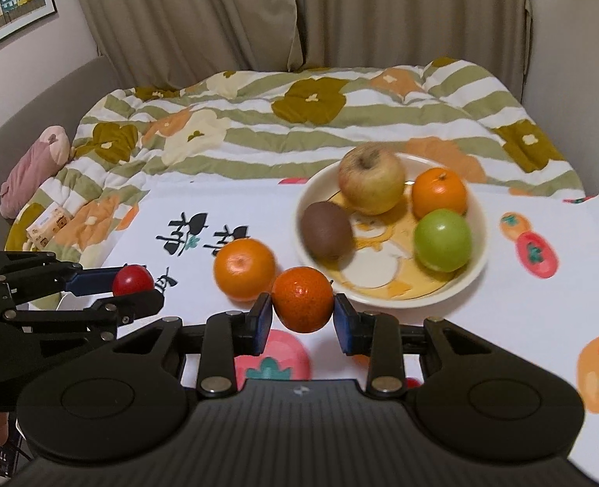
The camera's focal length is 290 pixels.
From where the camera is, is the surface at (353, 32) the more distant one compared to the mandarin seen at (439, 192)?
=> Yes.
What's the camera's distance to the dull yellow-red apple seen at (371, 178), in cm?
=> 26.2 centimetres.
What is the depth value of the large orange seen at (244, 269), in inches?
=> 9.7 inches.
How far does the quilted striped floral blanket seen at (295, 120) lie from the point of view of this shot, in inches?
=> 32.9 inches.
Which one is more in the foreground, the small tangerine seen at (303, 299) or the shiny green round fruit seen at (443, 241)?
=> The small tangerine.
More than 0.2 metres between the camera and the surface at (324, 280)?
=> No.
